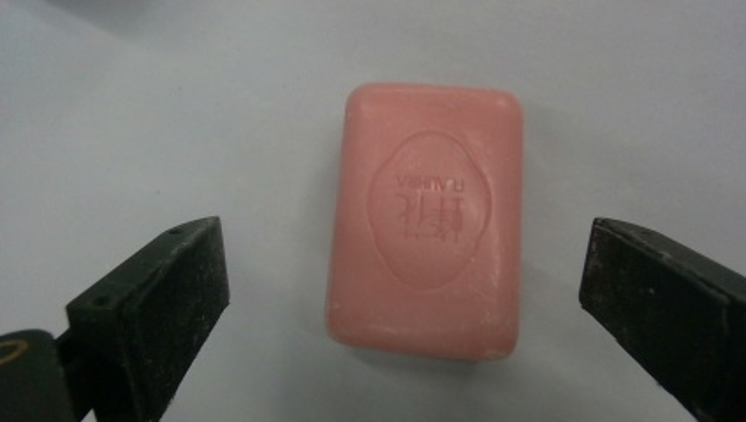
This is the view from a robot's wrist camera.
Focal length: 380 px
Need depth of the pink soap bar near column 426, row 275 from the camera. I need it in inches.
about 3.9 inches
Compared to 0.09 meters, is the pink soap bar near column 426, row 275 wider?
no
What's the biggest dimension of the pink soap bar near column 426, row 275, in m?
about 0.073 meters
